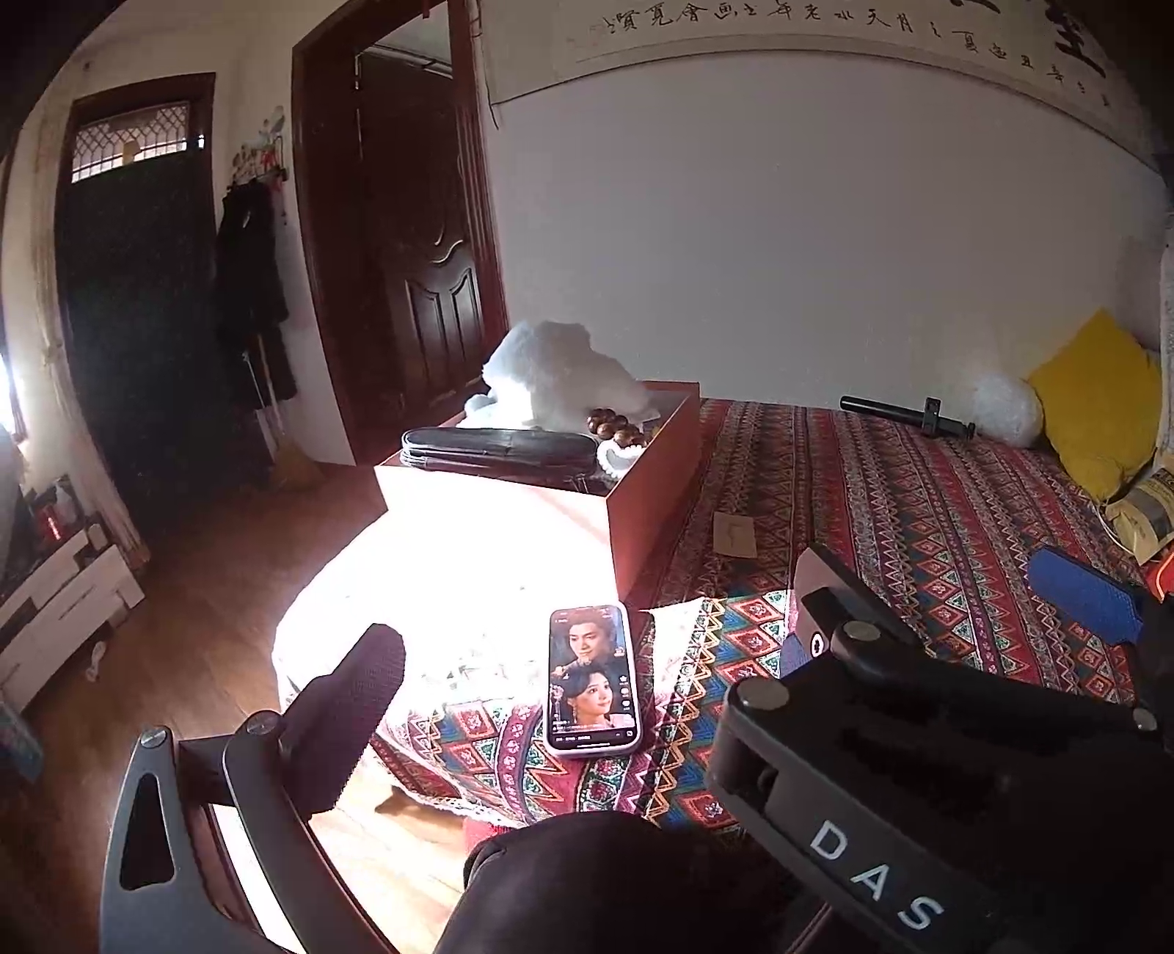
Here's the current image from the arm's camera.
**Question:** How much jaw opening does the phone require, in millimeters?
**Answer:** My estimate is 71 mm.

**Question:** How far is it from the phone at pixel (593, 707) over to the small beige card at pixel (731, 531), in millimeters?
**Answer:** My estimate is 267 mm.

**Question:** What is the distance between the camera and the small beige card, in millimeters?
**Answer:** Its depth is about 501 mm.

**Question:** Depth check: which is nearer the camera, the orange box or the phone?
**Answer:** The phone is nearer the lens.

